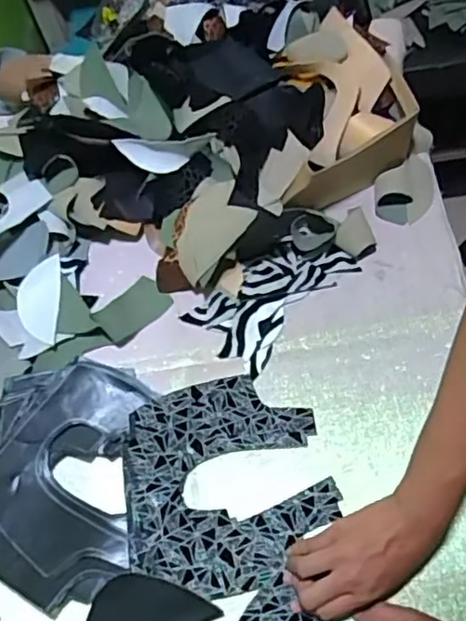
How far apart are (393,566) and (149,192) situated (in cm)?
47.7

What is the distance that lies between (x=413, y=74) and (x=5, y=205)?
0.721 m

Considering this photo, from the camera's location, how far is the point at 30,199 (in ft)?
2.337

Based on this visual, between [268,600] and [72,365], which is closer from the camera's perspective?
[268,600]

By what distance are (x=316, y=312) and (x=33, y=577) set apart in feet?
1.260

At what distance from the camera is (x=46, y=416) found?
2.082 ft

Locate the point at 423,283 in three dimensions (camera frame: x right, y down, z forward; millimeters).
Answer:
(220, -32, 702)

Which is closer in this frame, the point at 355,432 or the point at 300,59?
the point at 355,432

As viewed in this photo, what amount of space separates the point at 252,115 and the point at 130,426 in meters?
0.371

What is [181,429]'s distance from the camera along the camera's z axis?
633mm

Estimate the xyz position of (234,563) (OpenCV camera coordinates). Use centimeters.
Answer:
(0.2, 23.3, 57.6)

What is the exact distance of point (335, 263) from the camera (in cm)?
72.6

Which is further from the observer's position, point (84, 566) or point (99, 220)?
point (99, 220)

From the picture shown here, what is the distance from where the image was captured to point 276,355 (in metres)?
0.682

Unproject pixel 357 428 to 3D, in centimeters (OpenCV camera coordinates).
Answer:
(12.9, 12.2, 63.6)

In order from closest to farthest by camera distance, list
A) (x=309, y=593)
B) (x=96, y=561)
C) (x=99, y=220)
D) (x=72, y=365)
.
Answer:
1. (x=309, y=593)
2. (x=96, y=561)
3. (x=72, y=365)
4. (x=99, y=220)

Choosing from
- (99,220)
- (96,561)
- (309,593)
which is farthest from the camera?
(99,220)

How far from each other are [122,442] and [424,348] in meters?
0.334

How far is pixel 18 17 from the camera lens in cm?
126.4

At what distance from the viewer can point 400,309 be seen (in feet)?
2.271

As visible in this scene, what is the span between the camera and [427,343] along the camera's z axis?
667 mm

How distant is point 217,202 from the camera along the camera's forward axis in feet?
2.255

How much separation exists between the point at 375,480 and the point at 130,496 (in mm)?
241
